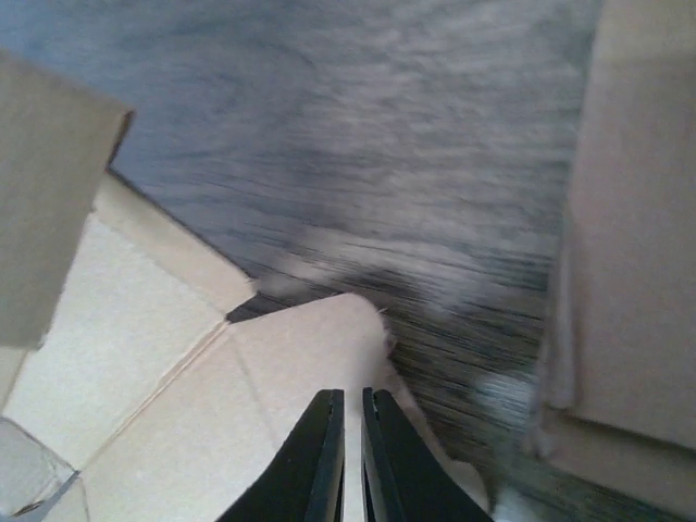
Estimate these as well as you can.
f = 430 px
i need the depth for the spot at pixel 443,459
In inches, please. Estimated at 3.9in.
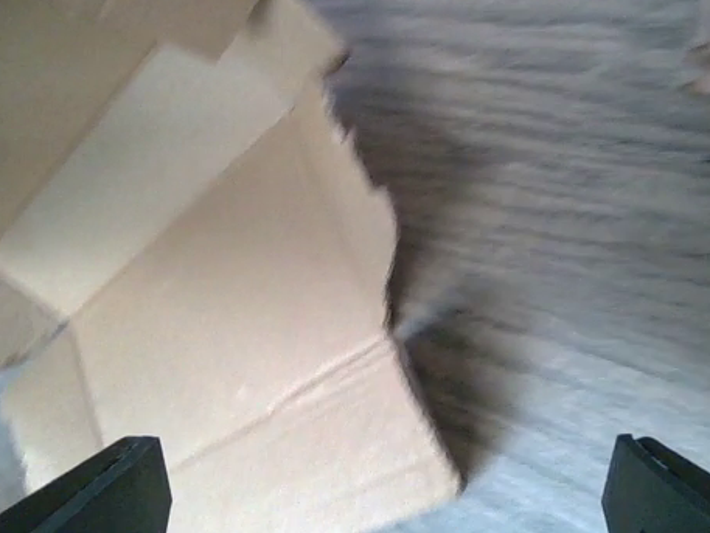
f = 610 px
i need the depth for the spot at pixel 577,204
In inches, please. Estimated at 6.3in.
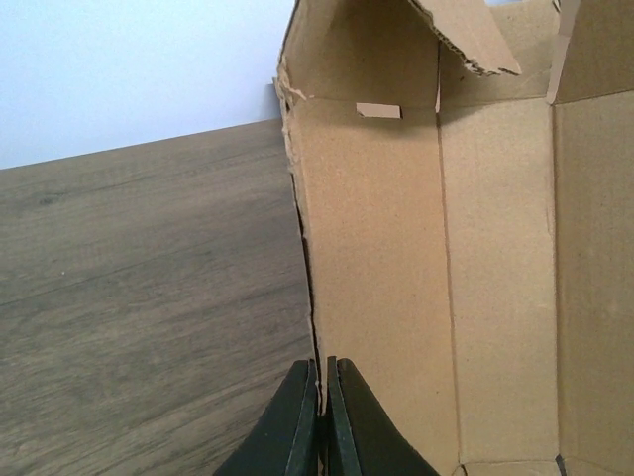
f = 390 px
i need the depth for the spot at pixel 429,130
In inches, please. Estimated at 6.1in.
